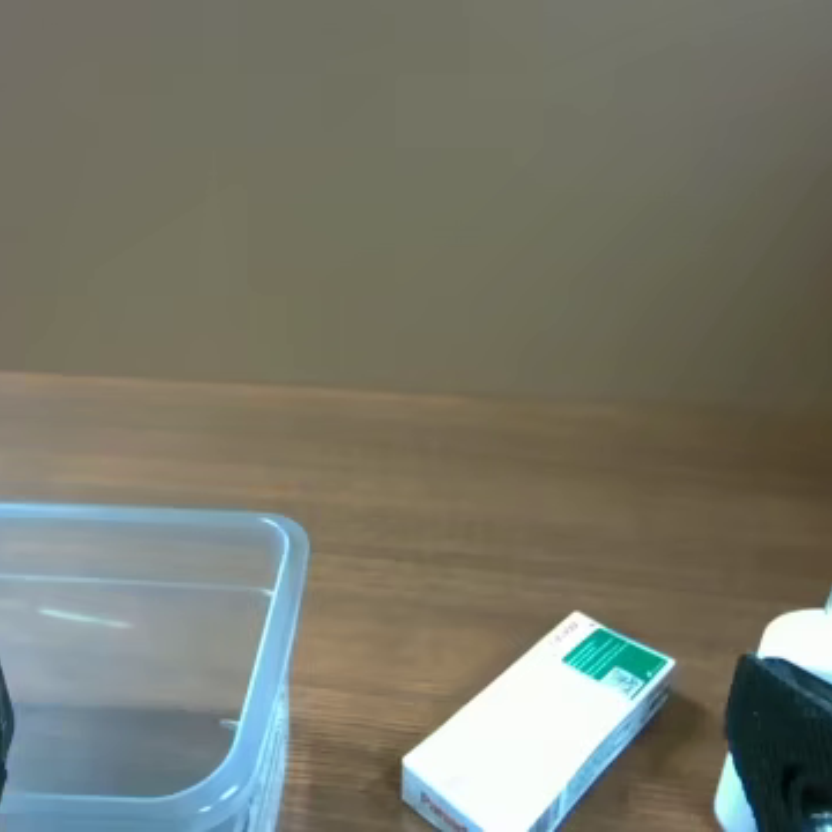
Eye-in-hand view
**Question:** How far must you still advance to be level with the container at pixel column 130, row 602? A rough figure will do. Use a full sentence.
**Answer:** Along the tool axis, the container at pixel column 130, row 602 sits beyond the tool tip by 17 cm.

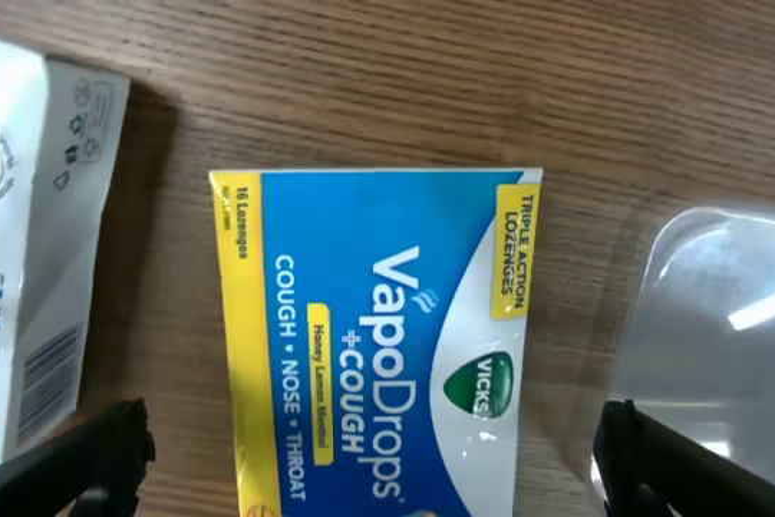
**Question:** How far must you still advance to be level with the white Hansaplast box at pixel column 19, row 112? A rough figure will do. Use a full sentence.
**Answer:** Along the tool axis, the white Hansaplast box at pixel column 19, row 112 sits beyond the tool tip by 3 cm.

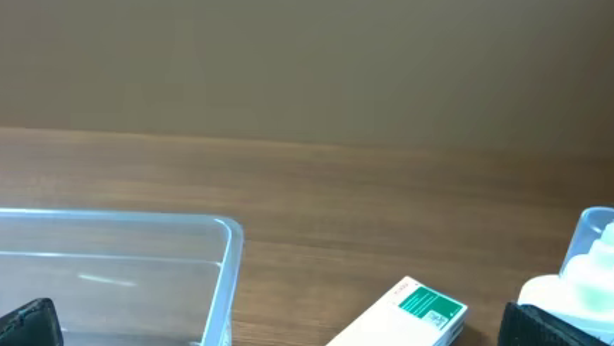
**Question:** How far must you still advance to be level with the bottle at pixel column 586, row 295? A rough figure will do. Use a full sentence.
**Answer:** Along the tool axis, the bottle at pixel column 586, row 295 sits beyond the tool tip by 10 cm.

